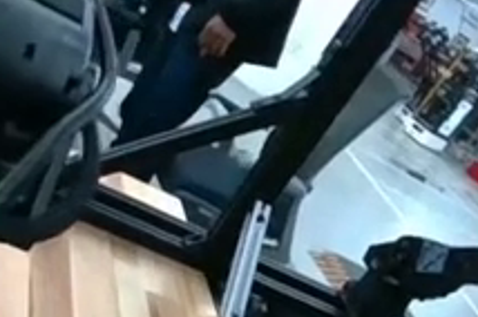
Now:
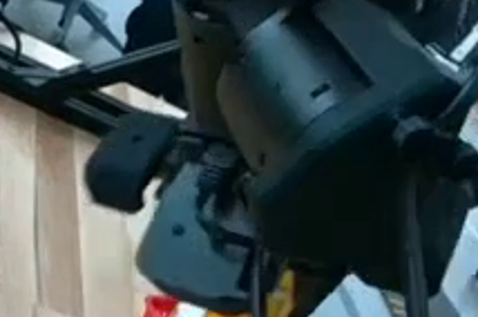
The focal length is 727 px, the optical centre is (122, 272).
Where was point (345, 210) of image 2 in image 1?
moved
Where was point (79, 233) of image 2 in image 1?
out of view
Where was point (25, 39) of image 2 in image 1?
hidden
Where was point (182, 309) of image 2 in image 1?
out of view
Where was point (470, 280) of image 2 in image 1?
out of view
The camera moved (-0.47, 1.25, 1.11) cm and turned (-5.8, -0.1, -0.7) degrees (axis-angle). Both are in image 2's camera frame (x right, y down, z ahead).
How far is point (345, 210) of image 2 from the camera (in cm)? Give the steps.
Same point in image 1: it moved, so can't triangulate
Estimated depth ≈ 23.5 cm
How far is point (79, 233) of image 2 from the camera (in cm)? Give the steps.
Same point in image 1: out of view, so can't triangulate
Estimated depth ≈ 64.2 cm
